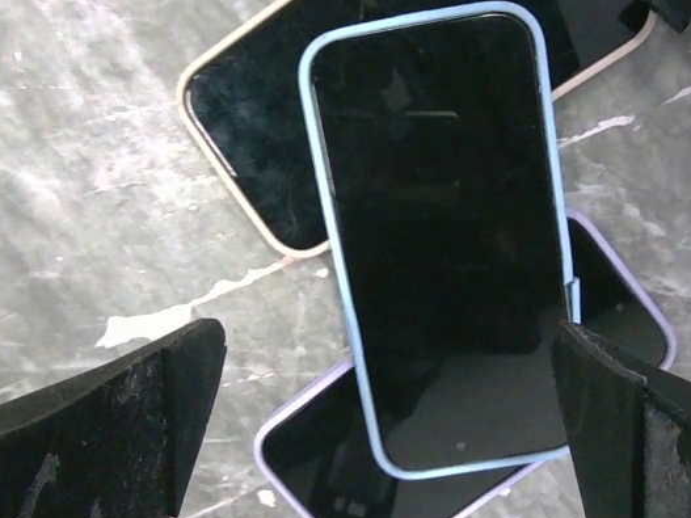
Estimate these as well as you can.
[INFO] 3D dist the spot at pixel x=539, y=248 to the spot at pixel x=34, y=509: 151 mm
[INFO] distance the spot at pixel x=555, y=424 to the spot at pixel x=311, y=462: 91 mm
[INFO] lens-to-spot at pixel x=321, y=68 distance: 179 mm
